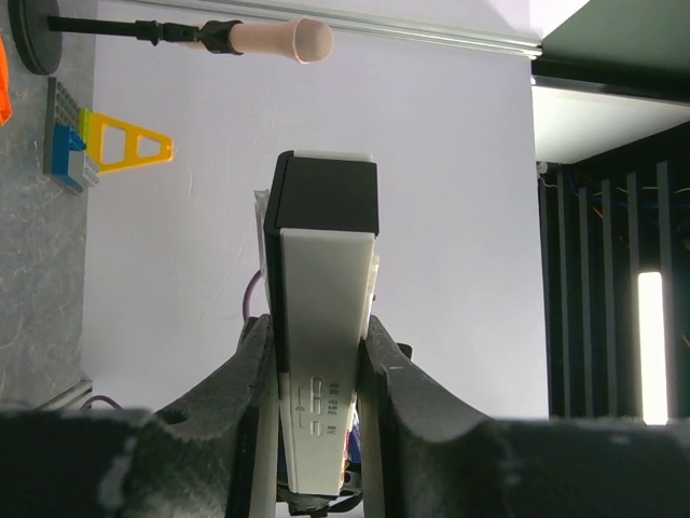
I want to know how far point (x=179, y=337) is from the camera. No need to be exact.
0.84 meters.
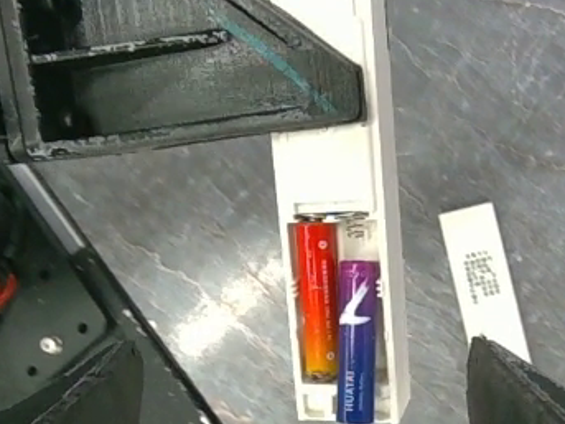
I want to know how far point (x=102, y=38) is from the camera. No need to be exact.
0.19 meters.
